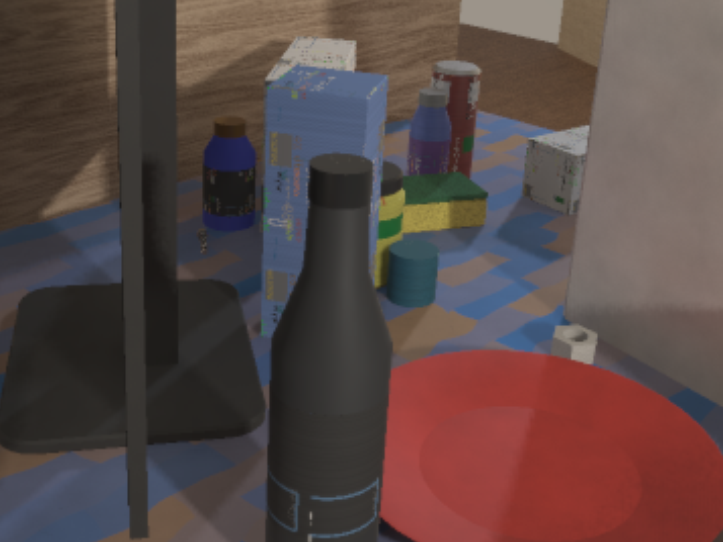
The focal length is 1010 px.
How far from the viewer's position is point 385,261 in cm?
86.3

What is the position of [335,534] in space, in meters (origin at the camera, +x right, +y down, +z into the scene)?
(-0.013, 0.130, 0.518)

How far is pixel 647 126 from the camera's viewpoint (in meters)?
0.732

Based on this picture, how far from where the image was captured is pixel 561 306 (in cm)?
86.7

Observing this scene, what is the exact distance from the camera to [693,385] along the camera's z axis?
2.463 ft

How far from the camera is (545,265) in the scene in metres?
0.941

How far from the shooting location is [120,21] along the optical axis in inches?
14.40

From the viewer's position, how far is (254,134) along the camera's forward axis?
117.4cm

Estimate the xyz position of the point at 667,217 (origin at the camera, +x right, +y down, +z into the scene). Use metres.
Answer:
(0.224, -0.040, 0.736)

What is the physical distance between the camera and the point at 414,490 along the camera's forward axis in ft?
2.018

